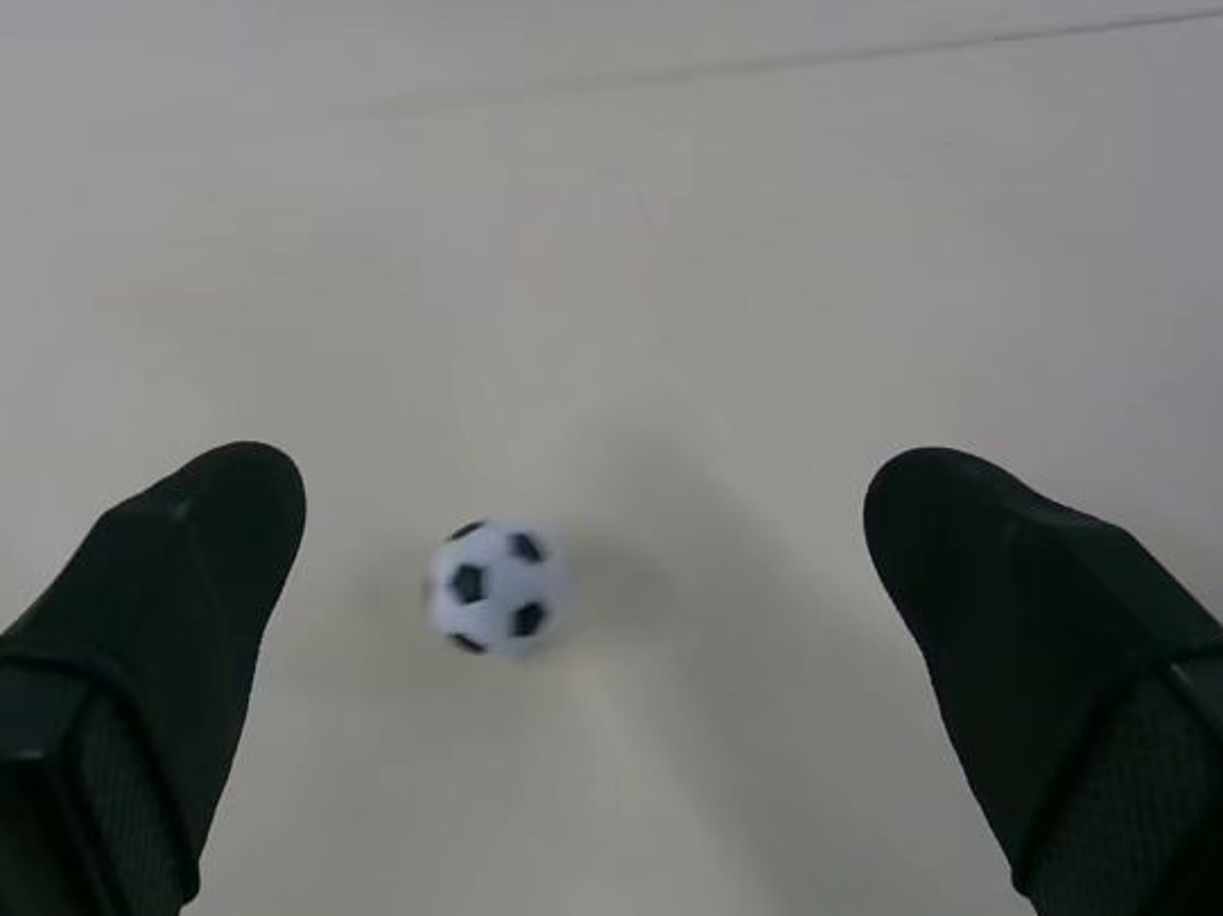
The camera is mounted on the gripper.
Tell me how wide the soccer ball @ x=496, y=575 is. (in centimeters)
~2.2 centimeters
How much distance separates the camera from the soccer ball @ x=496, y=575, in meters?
~0.144 meters
